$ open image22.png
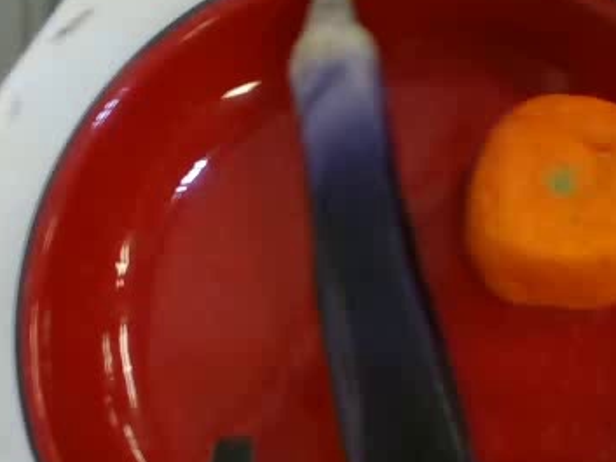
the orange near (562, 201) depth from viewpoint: 31.1cm.
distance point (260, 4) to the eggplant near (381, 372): 13.2cm.
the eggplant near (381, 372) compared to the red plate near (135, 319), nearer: The eggplant.
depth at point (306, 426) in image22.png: 35.6cm.
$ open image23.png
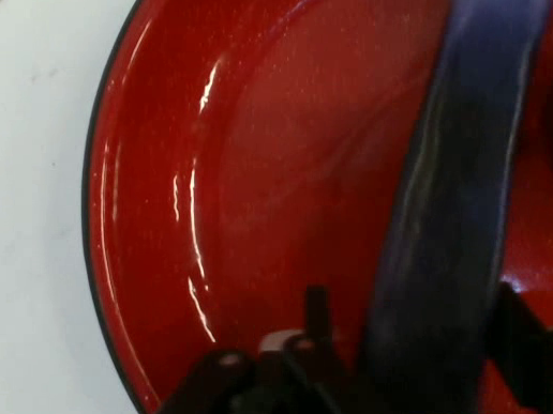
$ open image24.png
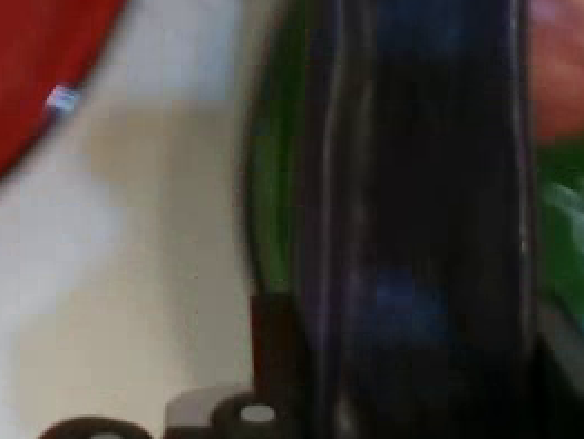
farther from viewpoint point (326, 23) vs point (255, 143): Point (255, 143).
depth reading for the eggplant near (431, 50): 16.5cm.
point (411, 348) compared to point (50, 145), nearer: Point (411, 348).
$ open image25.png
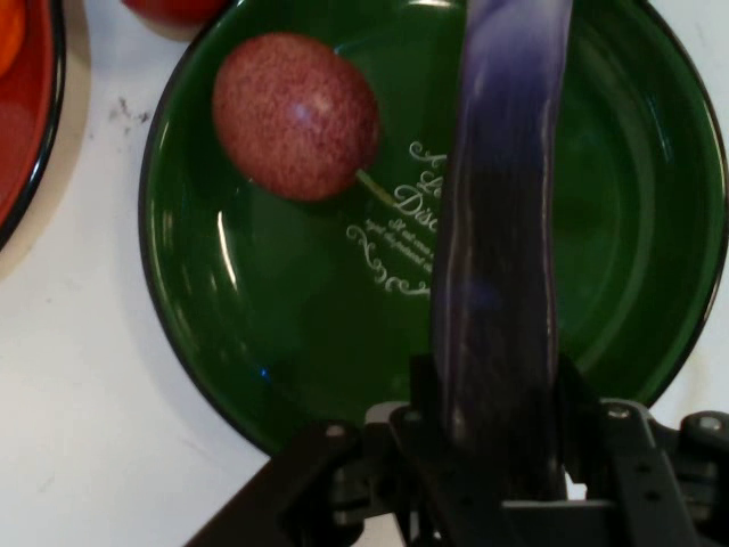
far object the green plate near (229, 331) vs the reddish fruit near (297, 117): The green plate.
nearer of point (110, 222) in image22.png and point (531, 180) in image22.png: Point (531, 180) in image22.png.
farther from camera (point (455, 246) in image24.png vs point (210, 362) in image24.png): Point (210, 362) in image24.png.
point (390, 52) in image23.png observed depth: 23.4cm.
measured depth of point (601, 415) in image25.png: 13.4cm.
